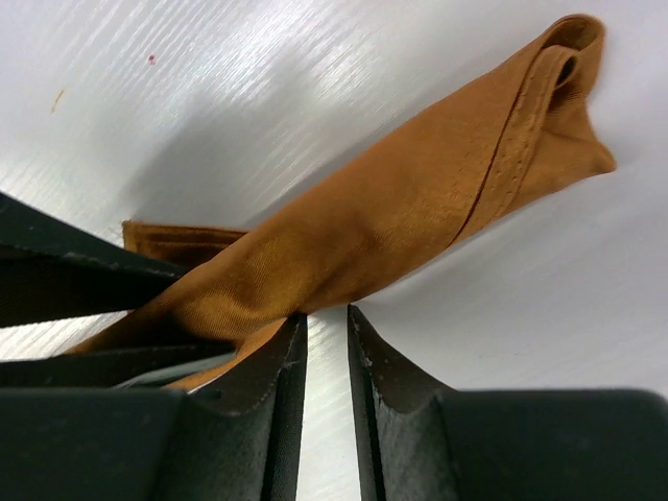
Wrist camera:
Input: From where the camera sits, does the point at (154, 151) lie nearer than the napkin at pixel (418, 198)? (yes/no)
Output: No
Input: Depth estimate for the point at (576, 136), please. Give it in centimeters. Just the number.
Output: 11.6
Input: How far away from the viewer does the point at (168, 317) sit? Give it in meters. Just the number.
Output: 0.139
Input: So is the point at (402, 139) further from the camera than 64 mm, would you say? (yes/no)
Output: Yes
